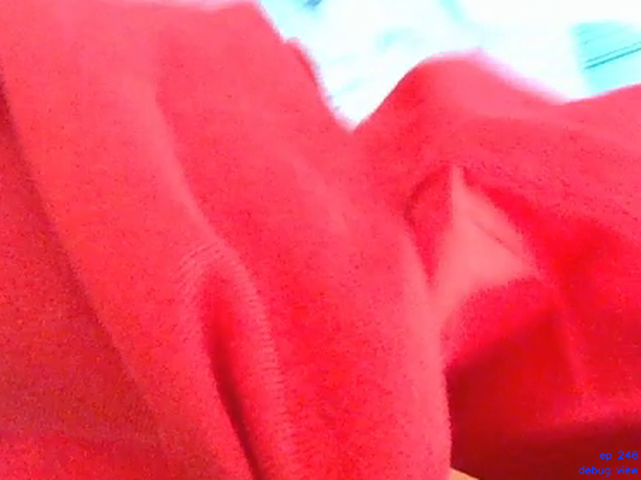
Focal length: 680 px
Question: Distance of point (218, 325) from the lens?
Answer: About 70 millimetres

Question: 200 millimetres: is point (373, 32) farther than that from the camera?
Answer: Yes

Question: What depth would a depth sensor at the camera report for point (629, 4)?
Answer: About 549 millimetres

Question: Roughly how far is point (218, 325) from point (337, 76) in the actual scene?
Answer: About 292 millimetres

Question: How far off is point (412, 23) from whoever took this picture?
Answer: About 400 millimetres

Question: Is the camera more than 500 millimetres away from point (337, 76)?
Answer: No

